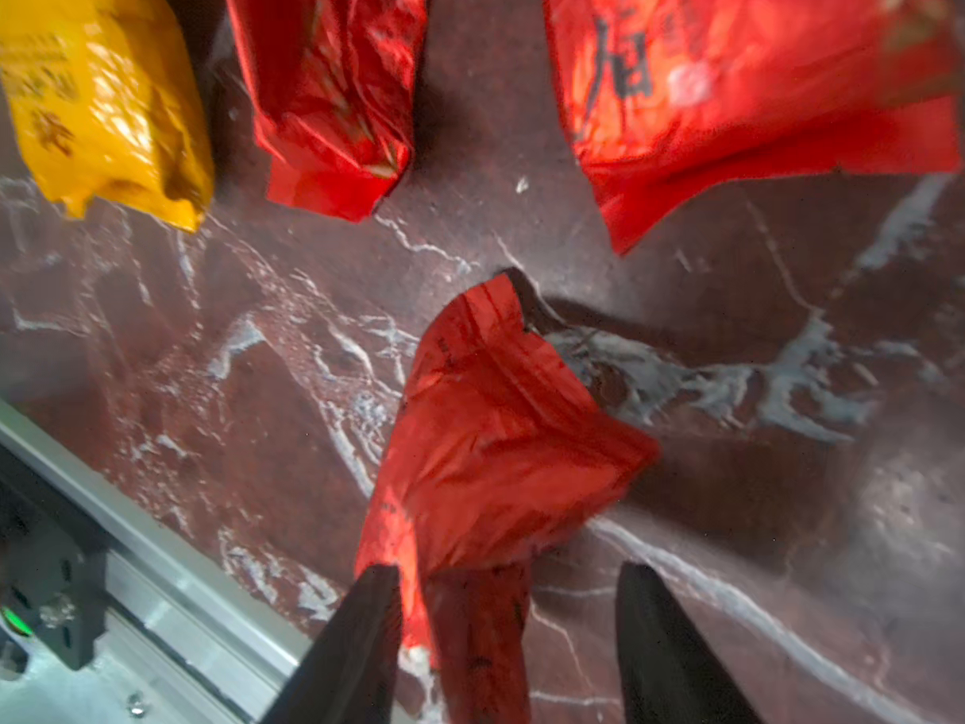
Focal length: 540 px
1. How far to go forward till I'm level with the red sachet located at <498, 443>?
9 millimeters
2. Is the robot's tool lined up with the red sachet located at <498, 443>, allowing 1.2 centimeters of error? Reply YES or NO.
NO
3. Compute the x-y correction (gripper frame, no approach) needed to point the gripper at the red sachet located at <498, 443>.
2 millimeters left; 24 millimeters up
